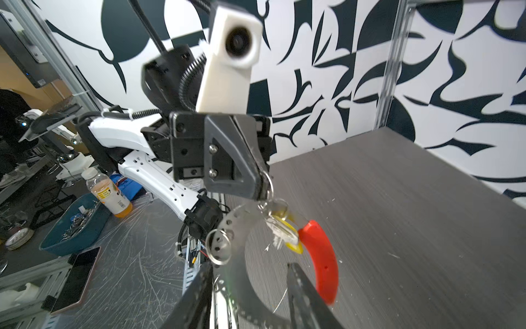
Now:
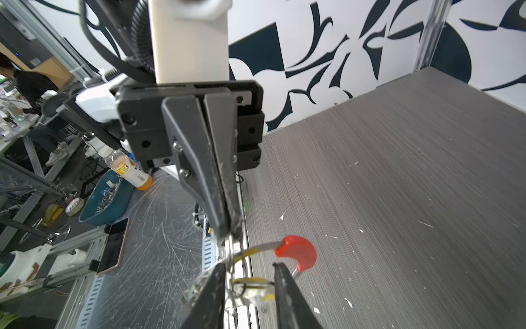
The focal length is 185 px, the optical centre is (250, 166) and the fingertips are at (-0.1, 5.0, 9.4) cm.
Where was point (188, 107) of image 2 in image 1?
[225, 120]
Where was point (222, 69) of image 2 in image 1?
[242, 105]
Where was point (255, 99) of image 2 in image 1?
[264, 127]
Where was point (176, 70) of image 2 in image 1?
[215, 104]
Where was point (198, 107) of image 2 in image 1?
[232, 121]
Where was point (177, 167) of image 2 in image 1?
[209, 167]
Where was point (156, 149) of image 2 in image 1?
[190, 156]
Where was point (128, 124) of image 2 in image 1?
[178, 132]
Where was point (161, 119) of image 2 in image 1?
[202, 130]
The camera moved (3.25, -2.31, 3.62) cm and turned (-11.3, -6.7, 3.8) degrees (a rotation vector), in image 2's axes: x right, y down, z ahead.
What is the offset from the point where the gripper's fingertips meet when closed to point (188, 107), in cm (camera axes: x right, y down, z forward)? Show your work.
Same point in image 1: (225, 120)
Lens distortion: small
Without the rotation = (225, 120) rotated by (11.3, 6.7, -3.8) degrees = (241, 81)
Shift in x = 241 − 188 = 53 px
Pixels from centre = 241 − 250 = -9 px
Depth = (focal length × move right − pixels from centre × move ahead) / shift = (185 × 3.25 − (-9) × 3.62) / 53 = (601.25 − (-32.58)) / 53 = 633.83 / 53 = 12.0 cm
Right of the camera ≈ -4.0 cm
Down from the camera ≈ -3.5 cm
Offset = (right, down, depth) − fingertips = (-4.0, -3.5, 12.0) − (-0.1, 5.0, 9.4) = (-3.9, -8.5, 2.6) cm
Would closing now pinch that exact spot? no
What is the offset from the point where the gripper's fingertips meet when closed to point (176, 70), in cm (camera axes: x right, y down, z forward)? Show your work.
Same point in image 1: (215, 104)
Lens distortion: small
Without the rotation = (215, 104) rotated by (11.3, 6.7, -3.8) degrees = (229, 63)
Shift in x = 229 − 176 = 53 px
Pixels from centre = 229 − 250 = -21 px
Depth = (focal length × move right − pixels from centre × move ahead) / shift = (185 × 3.25 − (-21) × 3.62) / 53 = (601.25 − (-76.02)) / 53 = 677.27 / 53 = 12.8 cm
Right of the camera ≈ -5.2 cm
Down from the camera ≈ -6.2 cm
Offset = (right, down, depth) − fingertips = (-5.2, -6.2, 12.8) − (-0.1, 5.0, 9.4) = (-5.1, -11.2, 3.4) cm
Would closing now pinch that exact spot? no
